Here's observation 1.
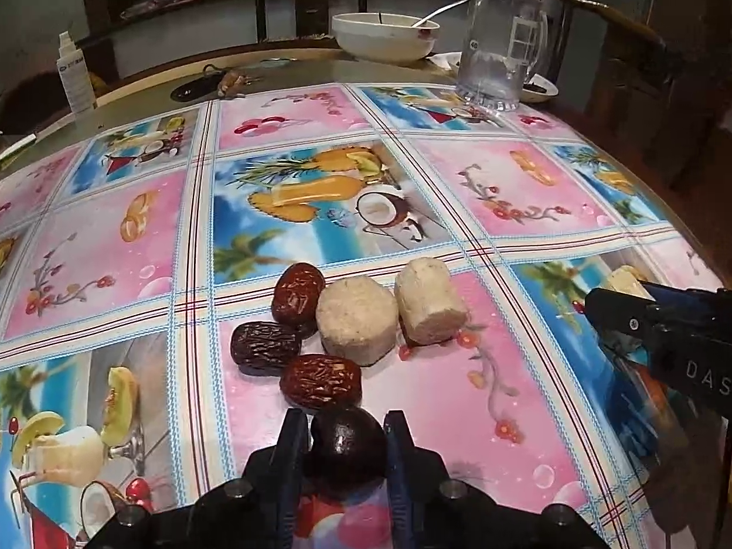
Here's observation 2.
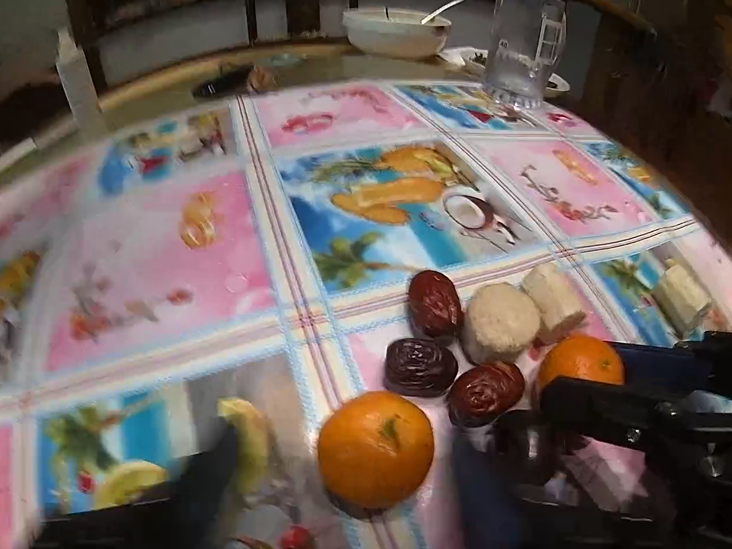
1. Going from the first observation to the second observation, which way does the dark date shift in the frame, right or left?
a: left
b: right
b
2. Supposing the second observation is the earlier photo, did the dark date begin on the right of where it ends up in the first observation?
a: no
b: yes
b
